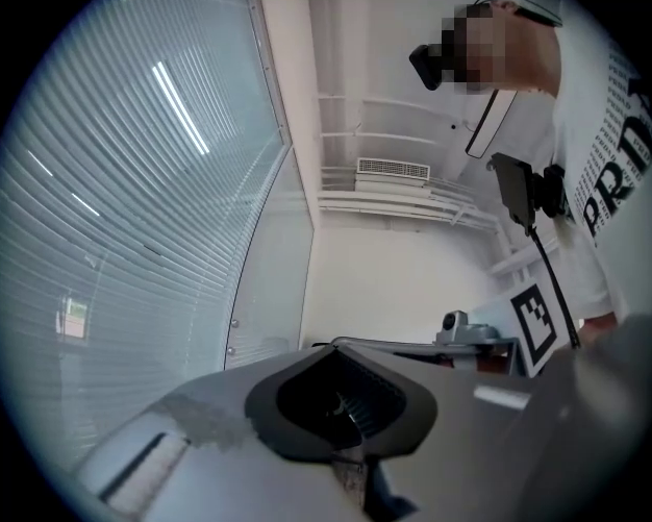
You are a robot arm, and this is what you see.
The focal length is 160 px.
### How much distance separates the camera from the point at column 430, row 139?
5.0 ft

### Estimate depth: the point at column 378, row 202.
6.4 ft

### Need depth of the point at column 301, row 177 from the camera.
4.2 ft

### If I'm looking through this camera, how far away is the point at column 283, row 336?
3.6 ft

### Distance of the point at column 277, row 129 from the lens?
2.5 ft

